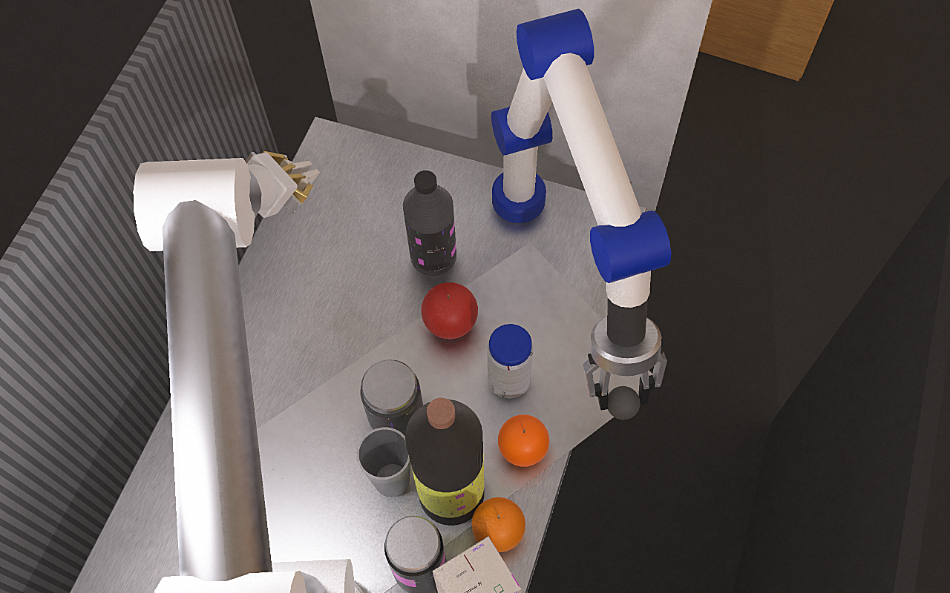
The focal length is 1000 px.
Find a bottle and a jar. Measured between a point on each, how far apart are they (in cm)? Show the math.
Bottle: pixel (430, 225), depth ≈ 136.3 cm
Jar: pixel (390, 394), depth ≈ 128.8 cm
Difference across the image ≈ 22.9 cm
Depth difference = 136.3 - 128.8 = 7.5 cm
Distance = √(difference across the image² + depth difference²) = √(22.9² + 7.5²) = 24.1 cm
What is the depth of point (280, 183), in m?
1.205
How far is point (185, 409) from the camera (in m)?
0.906
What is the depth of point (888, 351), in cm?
130.8
